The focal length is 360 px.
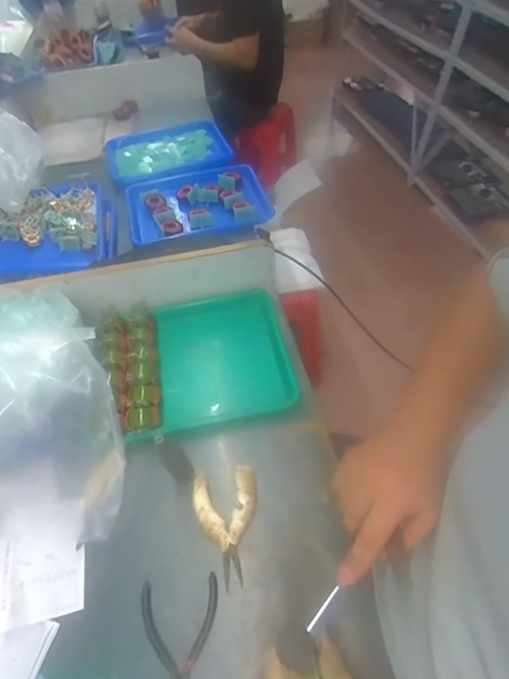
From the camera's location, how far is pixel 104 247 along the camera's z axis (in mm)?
733

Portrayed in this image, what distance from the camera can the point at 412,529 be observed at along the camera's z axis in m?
0.336

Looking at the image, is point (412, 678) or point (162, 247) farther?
point (162, 247)

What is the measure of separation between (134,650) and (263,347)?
43.3 centimetres

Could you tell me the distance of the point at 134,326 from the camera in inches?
24.76

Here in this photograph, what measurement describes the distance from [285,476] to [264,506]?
5.0 centimetres

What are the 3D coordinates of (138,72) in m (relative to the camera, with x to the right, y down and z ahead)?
(-0.380, -0.877, 1.174)

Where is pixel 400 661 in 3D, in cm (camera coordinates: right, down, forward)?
(15.3, 33.6, 37.3)

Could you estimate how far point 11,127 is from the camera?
2.478 feet

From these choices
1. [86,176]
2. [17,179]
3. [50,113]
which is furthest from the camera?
[50,113]

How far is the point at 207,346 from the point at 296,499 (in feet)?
0.965

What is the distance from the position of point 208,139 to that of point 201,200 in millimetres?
324

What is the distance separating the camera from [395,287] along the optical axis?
1928 millimetres

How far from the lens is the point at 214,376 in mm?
613

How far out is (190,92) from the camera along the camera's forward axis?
1262mm

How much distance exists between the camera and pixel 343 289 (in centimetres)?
191.1

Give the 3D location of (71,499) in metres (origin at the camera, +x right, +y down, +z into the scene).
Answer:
(-0.243, 0.213, 0.476)

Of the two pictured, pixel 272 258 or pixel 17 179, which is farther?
pixel 17 179

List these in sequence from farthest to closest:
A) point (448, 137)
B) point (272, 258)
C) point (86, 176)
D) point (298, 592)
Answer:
point (448, 137)
point (86, 176)
point (272, 258)
point (298, 592)

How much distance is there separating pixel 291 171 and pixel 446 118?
1.295 meters

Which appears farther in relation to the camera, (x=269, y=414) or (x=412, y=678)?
(x=269, y=414)

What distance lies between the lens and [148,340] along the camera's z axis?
24.12 inches

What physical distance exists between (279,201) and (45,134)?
838 millimetres
